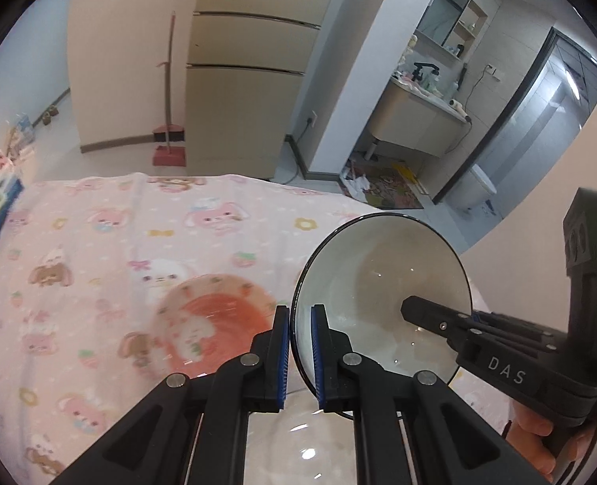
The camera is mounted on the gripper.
What is the distance between pixel (x=347, y=265) and pixel (x=106, y=349), measured point to point?
A) 26.5 cm
B) 12.2 cm
C) 57.7 cm
D) 125.7 cm
=> A)
What is the distance between pixel (x=206, y=409) and pixel (x=142, y=219), measured point to point?
A) 56.3 cm
B) 31.7 cm
=> B)
What is the distance between pixel (x=258, y=235) and pixel (x=216, y=169), measured point to point?
A) 107.7 cm
B) 182.2 cm
=> A)
